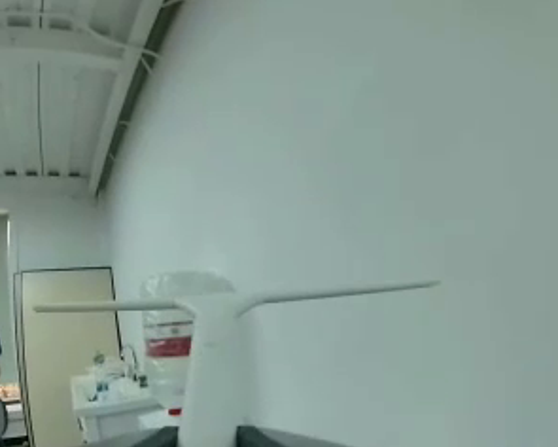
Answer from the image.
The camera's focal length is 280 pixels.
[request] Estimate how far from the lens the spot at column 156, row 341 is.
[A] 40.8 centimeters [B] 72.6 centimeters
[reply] B
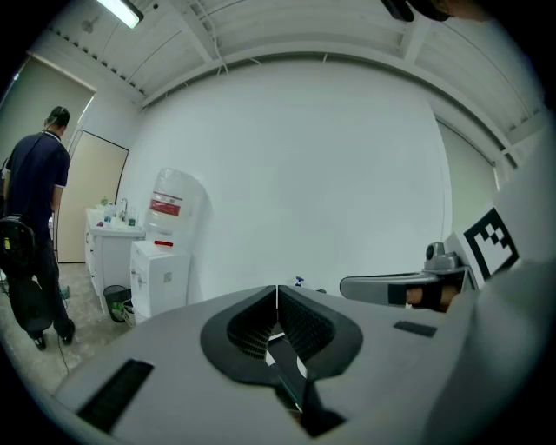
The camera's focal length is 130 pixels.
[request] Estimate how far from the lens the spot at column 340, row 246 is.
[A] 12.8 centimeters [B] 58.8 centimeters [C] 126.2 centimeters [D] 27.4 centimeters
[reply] B
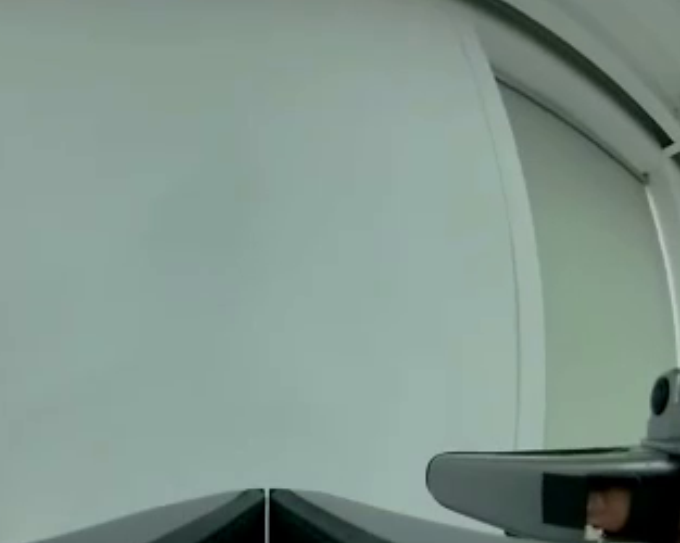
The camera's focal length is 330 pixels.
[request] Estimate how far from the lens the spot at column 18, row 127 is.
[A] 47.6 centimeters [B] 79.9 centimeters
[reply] A
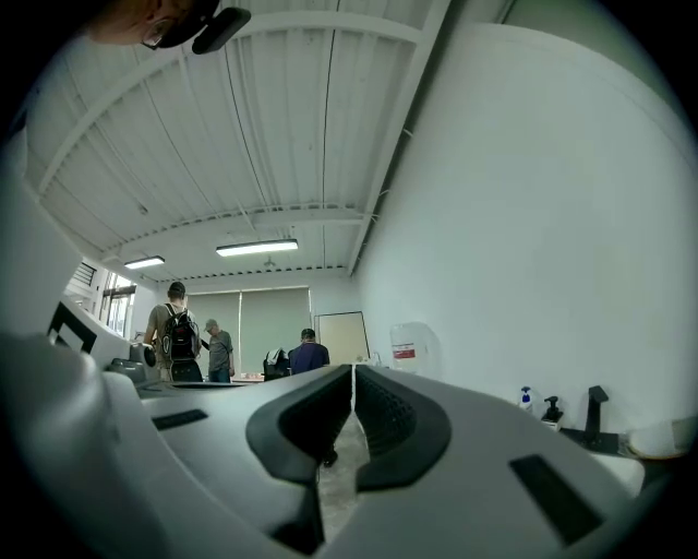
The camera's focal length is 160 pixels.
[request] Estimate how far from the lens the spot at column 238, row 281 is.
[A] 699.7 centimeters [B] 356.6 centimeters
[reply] B
